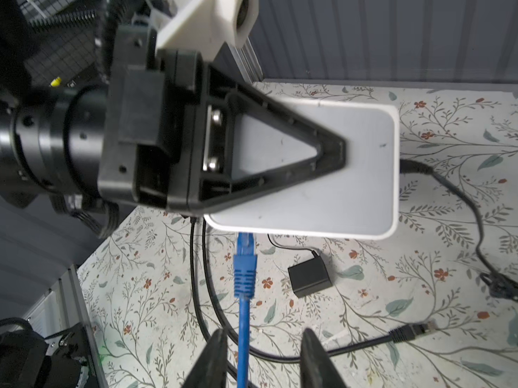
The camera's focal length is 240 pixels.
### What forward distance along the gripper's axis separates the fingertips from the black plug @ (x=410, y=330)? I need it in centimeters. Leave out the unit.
10.2

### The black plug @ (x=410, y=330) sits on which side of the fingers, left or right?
right

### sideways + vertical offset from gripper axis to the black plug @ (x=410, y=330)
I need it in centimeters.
right 15.5; down 13.3

